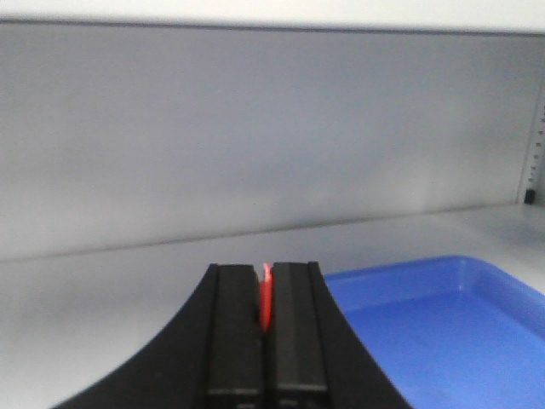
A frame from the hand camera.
For the spot at (520, 119) and the spot at (423, 370), whose distance to the camera is larger? the spot at (520, 119)
For the spot at (427, 50) and the spot at (28, 55), whose distance to the camera is larger? the spot at (427, 50)
For the spot at (499, 382) and the spot at (214, 208), whose distance to the camera is larger? the spot at (214, 208)
Let me know the depth of the spot at (364, 43). In centimetres, please. ~56.1 cm
Give me the direct distance from the spot at (214, 208) to the spot at (423, 370). In centimetres, please. ~32.2 cm
